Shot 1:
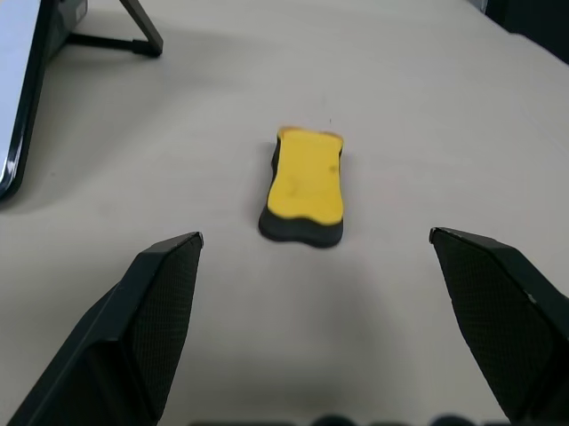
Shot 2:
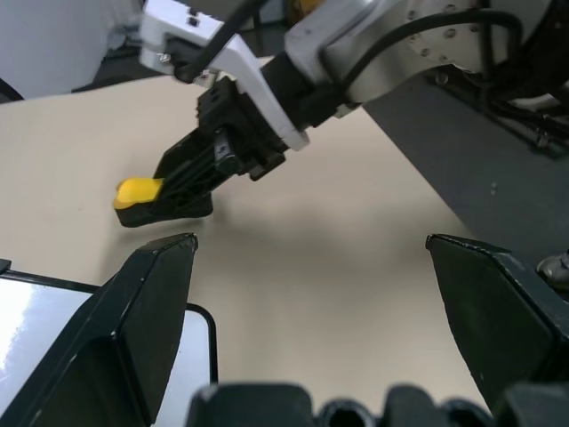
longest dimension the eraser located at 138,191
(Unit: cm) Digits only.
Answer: 3.4
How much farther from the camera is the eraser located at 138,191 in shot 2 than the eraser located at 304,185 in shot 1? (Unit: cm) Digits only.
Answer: 7.2
